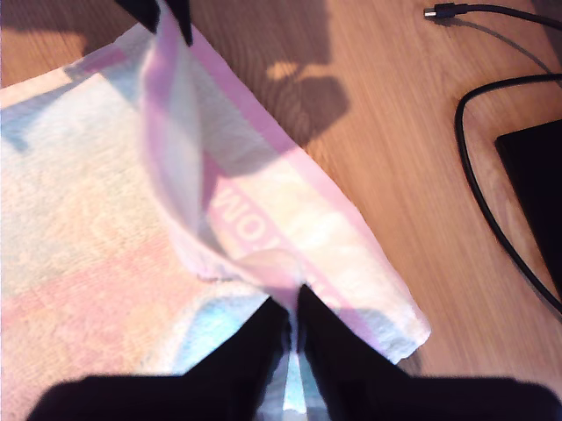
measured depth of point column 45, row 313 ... 6.8 in
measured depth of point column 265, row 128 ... 8.7 in
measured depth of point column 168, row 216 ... 7.6 in
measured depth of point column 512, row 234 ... 9.7 in
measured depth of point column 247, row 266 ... 7.8 in
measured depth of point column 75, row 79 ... 7.6 in
